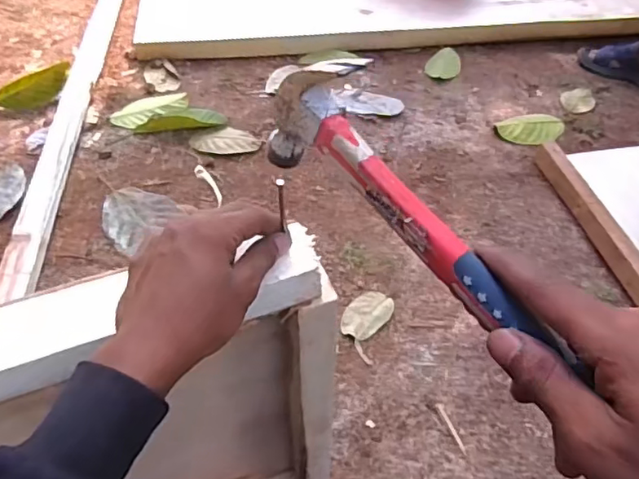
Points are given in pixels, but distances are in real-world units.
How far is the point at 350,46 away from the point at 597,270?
2.881 ft

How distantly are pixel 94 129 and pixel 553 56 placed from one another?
1233 millimetres

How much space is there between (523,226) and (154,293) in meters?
0.940

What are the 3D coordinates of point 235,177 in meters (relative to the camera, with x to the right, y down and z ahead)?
(-0.179, -0.138, 1.217)

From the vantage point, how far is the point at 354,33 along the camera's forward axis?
1.491m

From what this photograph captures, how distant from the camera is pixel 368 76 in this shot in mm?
1444

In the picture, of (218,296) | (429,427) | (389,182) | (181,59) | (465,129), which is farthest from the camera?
(181,59)

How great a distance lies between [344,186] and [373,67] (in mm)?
438

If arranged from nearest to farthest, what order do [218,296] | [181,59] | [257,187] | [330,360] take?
[218,296]
[330,360]
[257,187]
[181,59]

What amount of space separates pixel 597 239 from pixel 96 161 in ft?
3.523

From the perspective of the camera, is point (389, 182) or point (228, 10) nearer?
point (389, 182)

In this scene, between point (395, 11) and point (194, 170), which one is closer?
point (194, 170)

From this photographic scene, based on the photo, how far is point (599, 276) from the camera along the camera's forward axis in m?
1.027

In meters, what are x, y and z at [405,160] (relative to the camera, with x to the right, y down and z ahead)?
(0.196, -0.182, 1.226)

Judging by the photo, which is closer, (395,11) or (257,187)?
(257,187)

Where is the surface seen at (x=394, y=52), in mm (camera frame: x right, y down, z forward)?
(217, -535, 1522)

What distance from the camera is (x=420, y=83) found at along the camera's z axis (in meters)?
1.416

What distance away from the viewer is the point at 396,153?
1252 millimetres

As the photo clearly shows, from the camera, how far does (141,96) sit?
1.431 meters

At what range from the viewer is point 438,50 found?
4.902ft

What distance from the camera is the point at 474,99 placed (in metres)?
1.386

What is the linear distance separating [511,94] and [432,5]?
40.7 cm

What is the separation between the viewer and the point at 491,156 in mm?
1259
